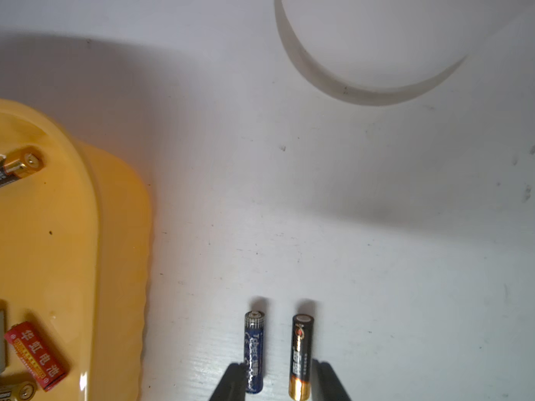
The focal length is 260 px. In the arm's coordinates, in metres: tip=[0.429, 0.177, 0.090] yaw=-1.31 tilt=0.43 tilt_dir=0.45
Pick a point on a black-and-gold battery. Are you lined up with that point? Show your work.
Black-and-gold battery: at (301, 355)
Going straight down, the gripper lands at: (285, 304)
Gap right in the picture ≈ 0.011 m
Gap up in the picture ≈ -0.026 m
Picture right, in the arm's axes = (cos(yaw), sin(yaw)) = (cos(-1.31), sin(-1.31)) = (0.258, -0.966)
Picture up, in the arm's axes = (-sin(yaw), cos(yaw)) = (0.966, 0.258)
Move = gap right × picture right + gap up × picture up = 0.011 × (0.258, -0.966) + (-0.026) × (0.966, 0.258) = (-0.022, -0.017) m
New position = tip + move = (0.429, 0.177) + (-0.022, -0.017) = (0.407, 0.160) m
Length of the move = √((-0.022)² + (-0.017)²) = 0.028 m
Lined up (within 0.02 m)? 0.028 ≥ 0.02, so no
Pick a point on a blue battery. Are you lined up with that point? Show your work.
Blue battery: at (254, 351)
Going straight down, the gripper lands at: (285, 304)
Gap right in the picture ≈ -0.019 m
Gap up in the picture ≈ -0.025 m
Picture right, in the arm's axes = (cos(yaw), sin(yaw)) = (cos(-1.31), sin(-1.31)) = (0.258, -0.966)
Picture up, in the arm's axes = (-sin(yaw), cos(yaw)) = (0.966, 0.258)
Move = gap right × picture right + gap up × picture up = -0.019 × (0.258, -0.966) + (-0.025) × (0.966, 0.258) = (-0.029, 0.012) m
New position = tip + move = (0.429, 0.177) + (-0.029, 0.012) = (0.400, 0.189) m
Length of the move = √((-0.029)² + 0.012²) = 0.031 m
Lined up (within 0.02 m)? 0.031 ≥ 0.02, so no
